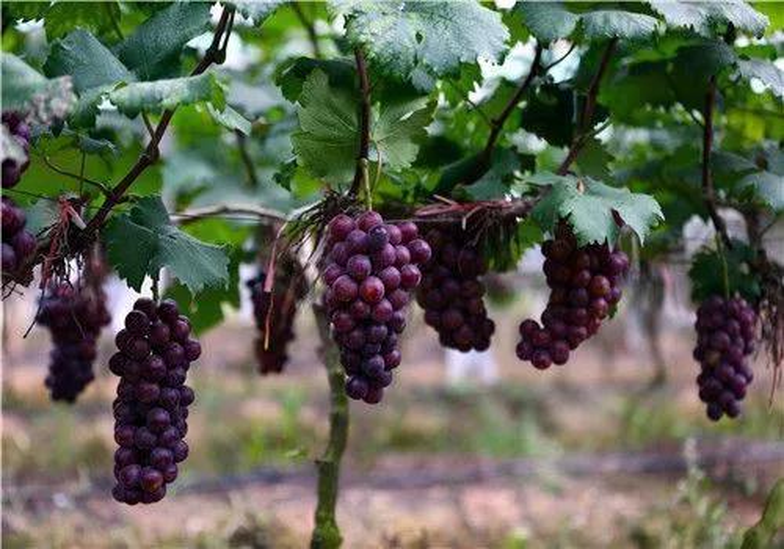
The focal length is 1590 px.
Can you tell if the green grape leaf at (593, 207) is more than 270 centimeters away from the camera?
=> No
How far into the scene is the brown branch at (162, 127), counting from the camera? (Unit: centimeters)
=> Around 140 centimeters
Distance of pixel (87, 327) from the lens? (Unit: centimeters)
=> Around 180 centimeters
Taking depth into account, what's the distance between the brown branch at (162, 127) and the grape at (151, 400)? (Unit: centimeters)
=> Around 24 centimeters
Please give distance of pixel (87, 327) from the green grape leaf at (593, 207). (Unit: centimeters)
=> Around 65 centimeters
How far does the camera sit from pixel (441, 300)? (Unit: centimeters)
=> Around 158 centimeters
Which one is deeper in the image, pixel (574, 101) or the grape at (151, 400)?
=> Pixel (574, 101)
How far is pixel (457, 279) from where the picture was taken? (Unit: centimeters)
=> Around 158 centimeters
